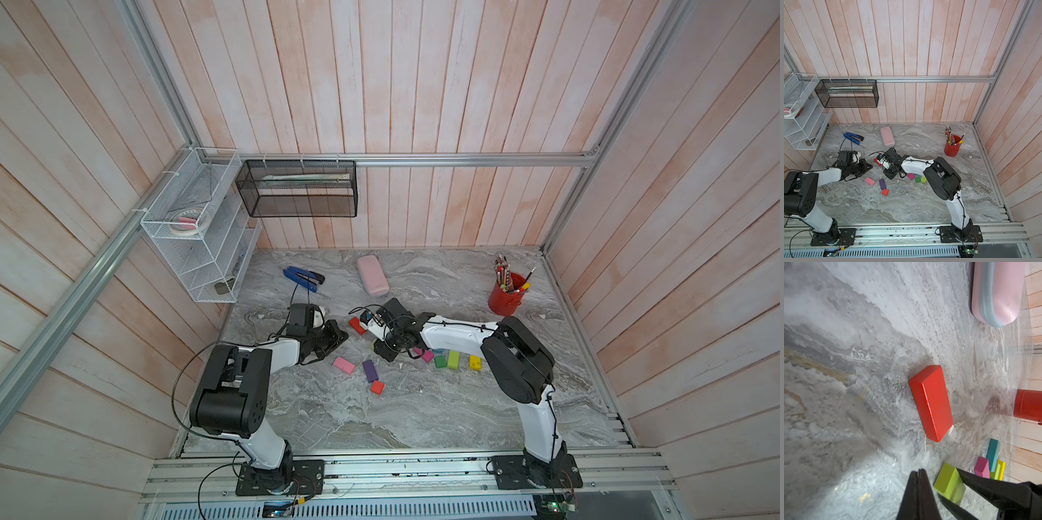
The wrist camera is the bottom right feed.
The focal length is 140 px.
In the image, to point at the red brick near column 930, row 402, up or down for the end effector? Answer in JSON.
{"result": "up"}

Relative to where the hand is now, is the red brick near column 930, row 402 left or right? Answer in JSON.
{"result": "right"}

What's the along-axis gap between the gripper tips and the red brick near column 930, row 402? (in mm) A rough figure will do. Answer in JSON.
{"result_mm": 38}

